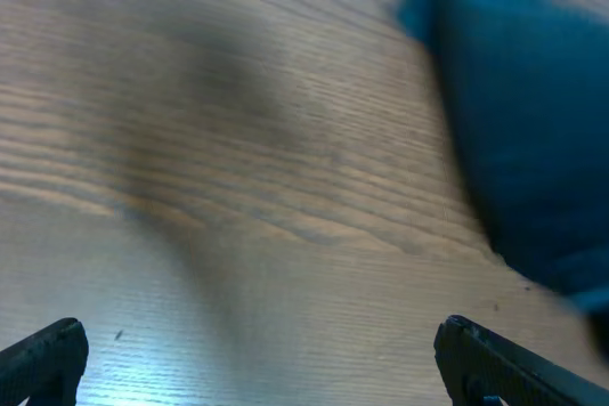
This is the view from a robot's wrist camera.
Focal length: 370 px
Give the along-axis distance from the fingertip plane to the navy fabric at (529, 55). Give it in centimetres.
About 32.4 centimetres, forward only.
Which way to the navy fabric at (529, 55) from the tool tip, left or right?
Right!
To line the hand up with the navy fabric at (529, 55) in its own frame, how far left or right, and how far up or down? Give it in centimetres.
Move the gripper 26.6 centimetres to the right and 4.6 centimetres up.
